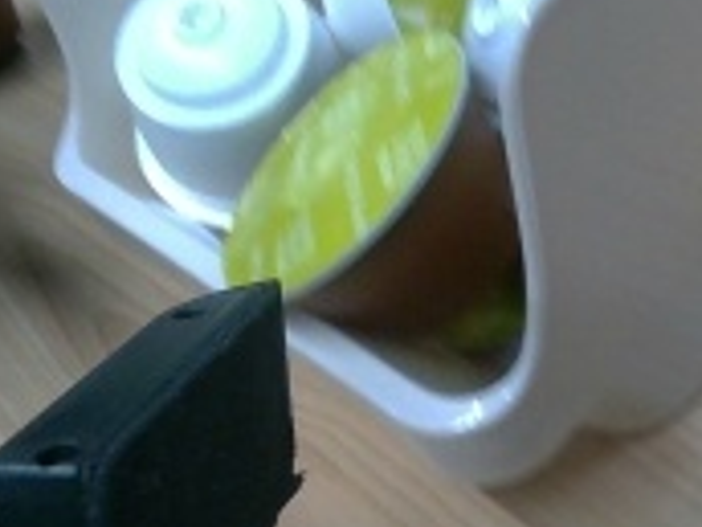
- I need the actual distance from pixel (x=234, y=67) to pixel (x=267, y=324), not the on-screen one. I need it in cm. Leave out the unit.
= 9.5
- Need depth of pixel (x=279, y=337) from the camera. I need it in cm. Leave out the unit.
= 8.6
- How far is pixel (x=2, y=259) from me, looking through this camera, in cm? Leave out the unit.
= 28.6
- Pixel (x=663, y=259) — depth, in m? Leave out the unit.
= 0.139
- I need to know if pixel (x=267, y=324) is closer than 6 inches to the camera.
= Yes.
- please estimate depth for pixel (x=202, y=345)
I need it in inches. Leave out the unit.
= 3.0
